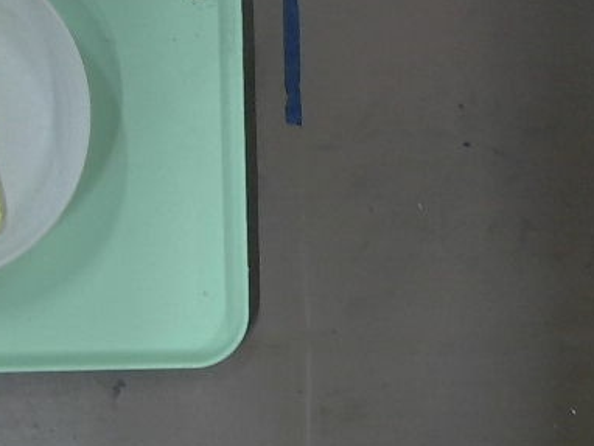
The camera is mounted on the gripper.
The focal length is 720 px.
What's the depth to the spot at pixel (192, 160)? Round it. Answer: 45 cm
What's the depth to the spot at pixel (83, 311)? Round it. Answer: 45 cm
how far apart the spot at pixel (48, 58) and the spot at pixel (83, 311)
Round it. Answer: 16 cm
